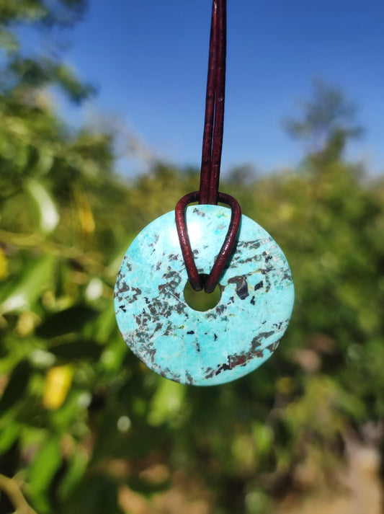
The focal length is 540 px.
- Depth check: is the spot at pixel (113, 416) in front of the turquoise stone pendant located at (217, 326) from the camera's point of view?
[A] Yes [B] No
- B
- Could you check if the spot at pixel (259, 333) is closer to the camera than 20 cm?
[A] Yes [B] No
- A
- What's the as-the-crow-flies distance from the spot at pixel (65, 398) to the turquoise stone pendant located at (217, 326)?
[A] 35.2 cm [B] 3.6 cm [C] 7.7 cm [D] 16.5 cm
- C
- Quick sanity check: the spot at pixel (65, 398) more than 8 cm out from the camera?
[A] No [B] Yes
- B
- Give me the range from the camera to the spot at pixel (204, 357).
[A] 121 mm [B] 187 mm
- A
